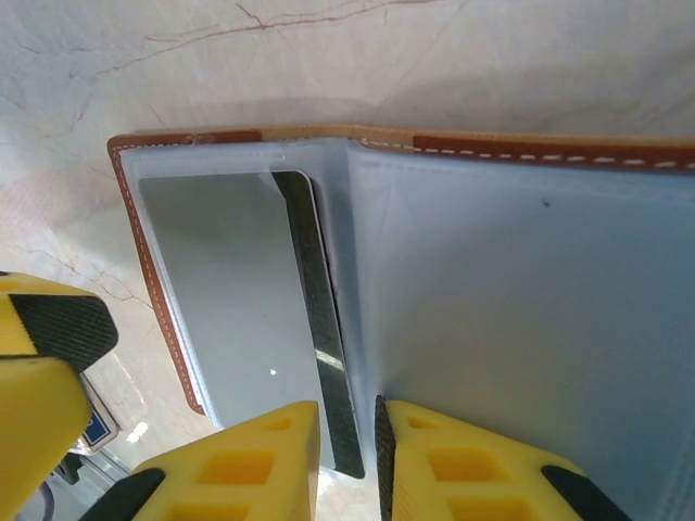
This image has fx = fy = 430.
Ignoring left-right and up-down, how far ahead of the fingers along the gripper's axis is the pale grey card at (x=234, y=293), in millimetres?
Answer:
About 26mm.
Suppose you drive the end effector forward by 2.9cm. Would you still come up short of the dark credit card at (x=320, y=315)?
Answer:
Nope.
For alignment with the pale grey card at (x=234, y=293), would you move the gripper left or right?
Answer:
Left.
